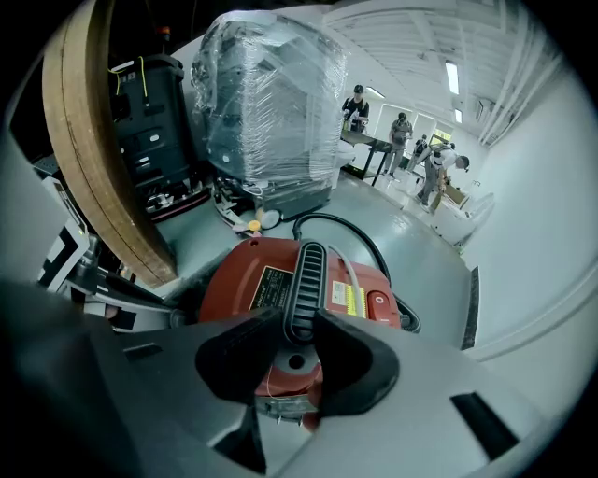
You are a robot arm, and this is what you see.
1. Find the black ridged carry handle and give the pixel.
(304, 272)
